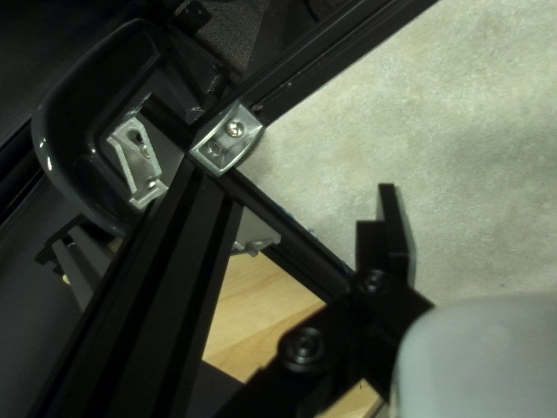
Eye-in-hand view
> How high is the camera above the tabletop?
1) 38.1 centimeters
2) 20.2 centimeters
2
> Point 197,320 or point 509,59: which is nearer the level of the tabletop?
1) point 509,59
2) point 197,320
1
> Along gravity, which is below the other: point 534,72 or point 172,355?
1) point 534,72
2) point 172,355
1
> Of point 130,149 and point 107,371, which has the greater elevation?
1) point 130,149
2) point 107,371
2
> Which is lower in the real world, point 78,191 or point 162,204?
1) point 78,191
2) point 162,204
1
